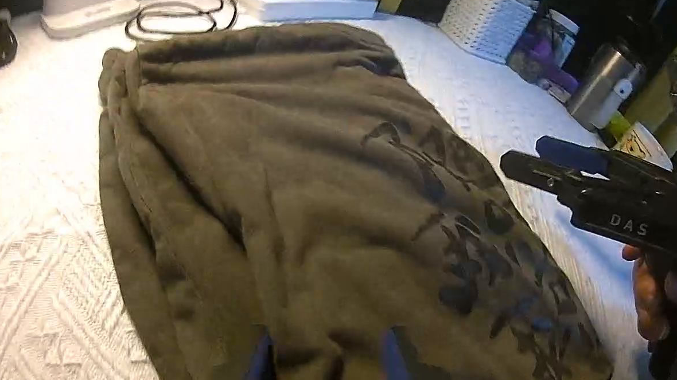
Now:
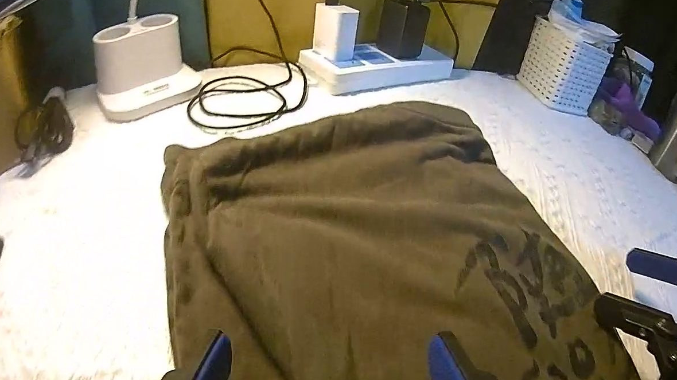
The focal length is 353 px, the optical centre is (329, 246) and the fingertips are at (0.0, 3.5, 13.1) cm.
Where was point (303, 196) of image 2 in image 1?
[227, 82]
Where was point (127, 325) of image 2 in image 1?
[59, 192]
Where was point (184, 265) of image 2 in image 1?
[117, 128]
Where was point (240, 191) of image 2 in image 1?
[169, 76]
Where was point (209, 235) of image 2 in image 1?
[140, 102]
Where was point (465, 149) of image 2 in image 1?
[377, 63]
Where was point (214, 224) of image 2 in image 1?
[144, 95]
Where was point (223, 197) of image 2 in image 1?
[153, 80]
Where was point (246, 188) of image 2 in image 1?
[175, 74]
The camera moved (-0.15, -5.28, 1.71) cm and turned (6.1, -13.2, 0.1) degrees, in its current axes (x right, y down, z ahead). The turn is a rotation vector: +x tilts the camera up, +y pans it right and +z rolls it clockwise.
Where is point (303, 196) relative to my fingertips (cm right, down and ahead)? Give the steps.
In image 1: (227, 82)
Lens distortion: too large to triangulate
Depth ≈ 20.5 cm
Right of the camera = (x - centre x) × depth / focal length = (303 - 329) × 20.5 / 353 = -1.5 cm
Down from the camera = (y - centre y) × depth / focal length = (196 - 246) × 20.5 / 353 = -2.9 cm
From the fingertips = (right, down, depth) - fingertips = (-1.5, -2.9, 20.5) - (0.0, 3.5, 13.1) = (-1.5, -6.4, 7.4) cm
If I closed now, would that point be between the fingertips? no
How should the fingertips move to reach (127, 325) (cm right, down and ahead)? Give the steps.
In image 1: (59, 192)
Lens distortion: too large to triangulate
Depth ≈ 15.7 cm
Right of the camera ≈ -10.5 cm
Down from the camera ≈ 4.1 cm
From the fingertips = (right, down, depth) - fingertips = (-10.5, 4.1, 15.7) - (0.0, 3.5, 13.1) = (-10.5, 0.6, 2.6) cm
If I closed now, would that point be between the fingertips? no
